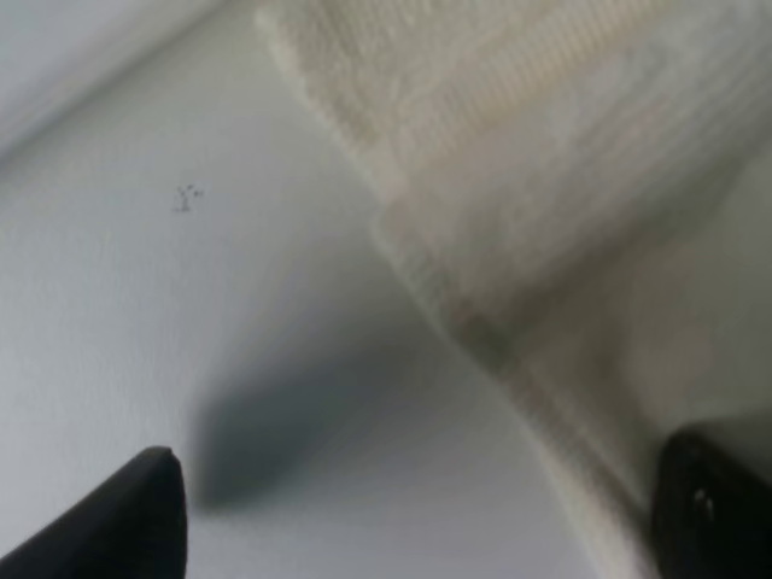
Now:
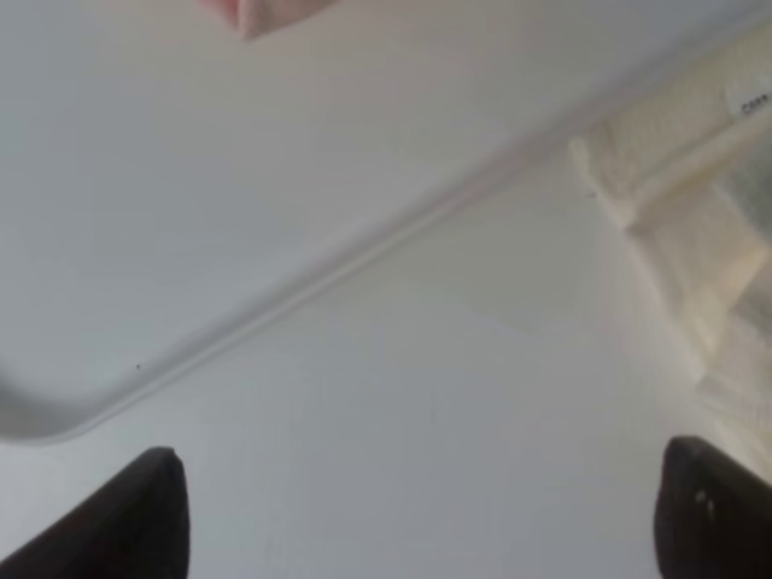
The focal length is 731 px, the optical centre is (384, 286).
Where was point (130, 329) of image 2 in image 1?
out of view
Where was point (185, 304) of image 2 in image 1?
out of view
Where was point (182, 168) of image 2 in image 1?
out of view
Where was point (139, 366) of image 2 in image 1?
out of view
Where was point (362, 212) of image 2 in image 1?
out of view
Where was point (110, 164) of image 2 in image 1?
out of view
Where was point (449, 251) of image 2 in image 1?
out of view
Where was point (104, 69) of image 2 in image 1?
out of view
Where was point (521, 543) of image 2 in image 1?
out of view
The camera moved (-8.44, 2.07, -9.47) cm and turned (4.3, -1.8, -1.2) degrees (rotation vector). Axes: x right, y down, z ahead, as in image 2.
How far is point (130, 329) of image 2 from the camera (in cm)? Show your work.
Same point in image 1: out of view, so can't triangulate
Estimated depth: about 21.4 cm
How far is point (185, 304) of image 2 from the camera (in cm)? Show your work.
Same point in image 1: out of view, so can't triangulate
Estimated depth: about 21.1 cm
